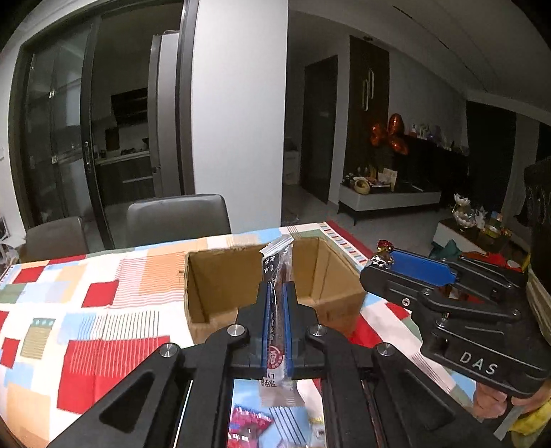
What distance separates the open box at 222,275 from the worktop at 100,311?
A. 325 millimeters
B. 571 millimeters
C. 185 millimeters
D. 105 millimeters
A.
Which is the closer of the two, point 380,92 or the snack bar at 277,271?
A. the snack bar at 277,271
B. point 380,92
A.
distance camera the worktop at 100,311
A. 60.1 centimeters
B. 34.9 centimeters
B.
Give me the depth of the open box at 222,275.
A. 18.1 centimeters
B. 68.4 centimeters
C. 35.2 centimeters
C.
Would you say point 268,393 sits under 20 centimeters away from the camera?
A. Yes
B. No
A.
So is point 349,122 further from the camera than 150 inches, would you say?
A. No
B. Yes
A.
